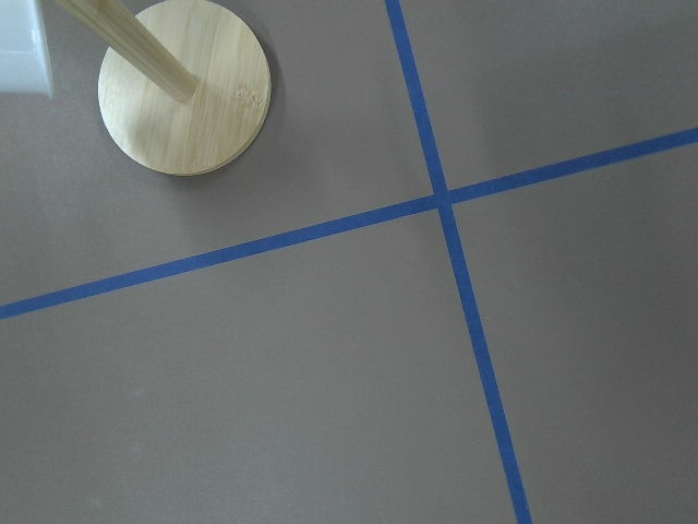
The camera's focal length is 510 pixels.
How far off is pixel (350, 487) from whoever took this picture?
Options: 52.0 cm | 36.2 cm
36.2 cm

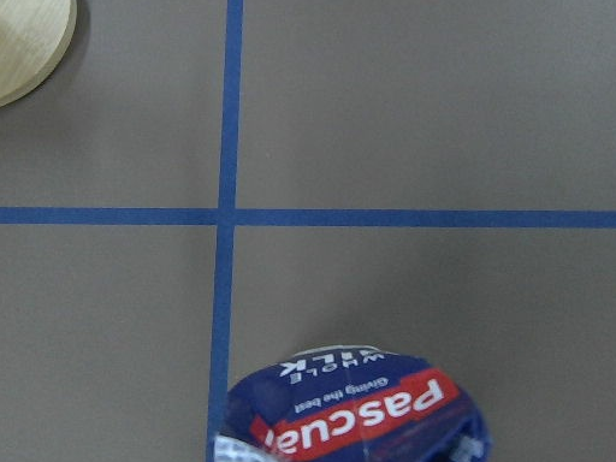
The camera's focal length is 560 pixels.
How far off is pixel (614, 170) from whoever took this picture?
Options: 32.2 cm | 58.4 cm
32.2 cm

